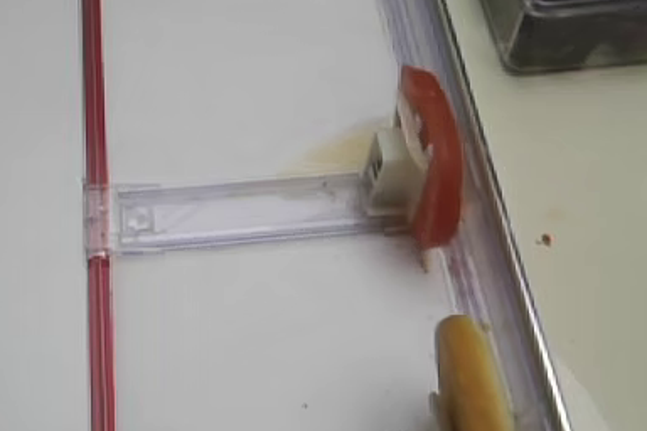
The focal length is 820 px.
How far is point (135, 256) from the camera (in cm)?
38.9
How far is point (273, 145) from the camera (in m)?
0.416
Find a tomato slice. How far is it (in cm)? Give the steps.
Pixel: (435, 224)
Endpoints: (428, 72), (442, 245)
Span in the image = sqrt((442 - 428)**2 + (245 - 72)**2) = 174 px
True span ~ 7.7 cm
Distance from the camera = focal length * true span / span in the image = 820 * 7.7 / 174 = 36.3 cm
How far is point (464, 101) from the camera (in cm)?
41.4
